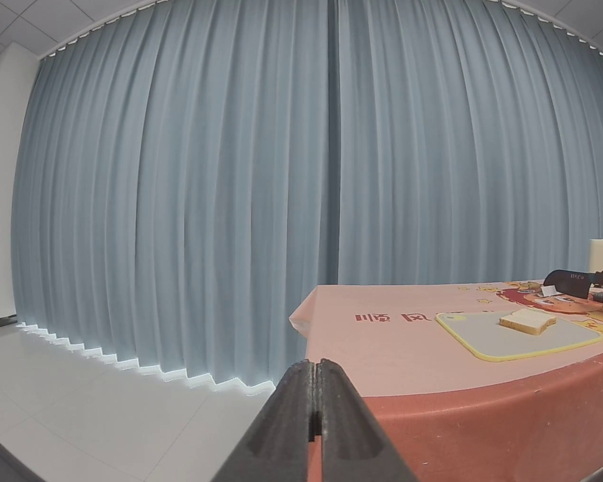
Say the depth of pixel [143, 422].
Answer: 0.9 m
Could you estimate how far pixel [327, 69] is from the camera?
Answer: 1.2 m
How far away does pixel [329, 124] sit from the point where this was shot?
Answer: 1.2 m
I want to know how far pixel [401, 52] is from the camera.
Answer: 1.2 m
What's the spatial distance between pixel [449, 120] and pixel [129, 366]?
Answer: 2.6 m
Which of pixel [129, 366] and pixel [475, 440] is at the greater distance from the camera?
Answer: Pixel [129, 366]
